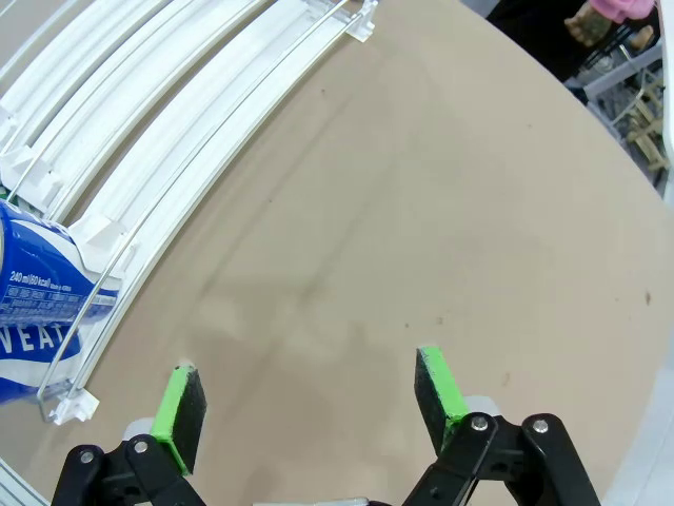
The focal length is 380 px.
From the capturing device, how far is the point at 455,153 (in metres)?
0.289

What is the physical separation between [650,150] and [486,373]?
6.716ft

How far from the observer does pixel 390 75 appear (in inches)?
11.27

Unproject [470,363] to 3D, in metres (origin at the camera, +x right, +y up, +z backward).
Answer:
(0.099, -0.075, -0.268)

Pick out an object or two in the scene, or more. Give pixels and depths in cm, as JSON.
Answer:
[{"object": "blue can", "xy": [42, 286], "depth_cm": 12.6}]

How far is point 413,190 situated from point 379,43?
0.137m

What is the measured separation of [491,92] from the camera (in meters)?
0.310

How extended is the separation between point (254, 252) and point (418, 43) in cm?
23.6

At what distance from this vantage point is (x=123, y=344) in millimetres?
218

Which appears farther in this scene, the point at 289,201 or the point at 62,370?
the point at 289,201

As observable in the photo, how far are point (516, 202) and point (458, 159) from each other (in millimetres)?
64

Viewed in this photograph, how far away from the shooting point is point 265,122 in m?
0.258

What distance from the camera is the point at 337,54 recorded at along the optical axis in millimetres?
279

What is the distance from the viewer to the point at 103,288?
18.6 centimetres

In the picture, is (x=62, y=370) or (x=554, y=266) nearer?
(x=62, y=370)

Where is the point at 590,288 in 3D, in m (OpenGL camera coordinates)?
(0.239, -0.024, -0.305)

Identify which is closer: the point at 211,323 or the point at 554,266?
the point at 211,323

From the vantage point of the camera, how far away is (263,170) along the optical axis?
253 millimetres
